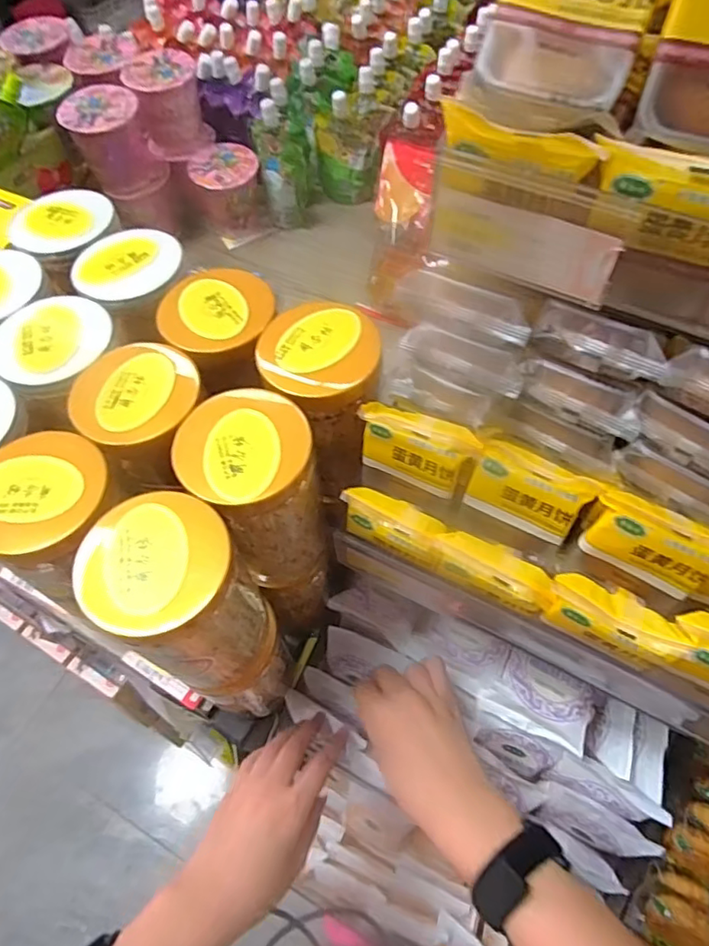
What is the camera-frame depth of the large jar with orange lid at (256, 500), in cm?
44.5
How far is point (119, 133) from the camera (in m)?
0.71
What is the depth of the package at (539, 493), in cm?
35.3
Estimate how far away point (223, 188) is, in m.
0.78
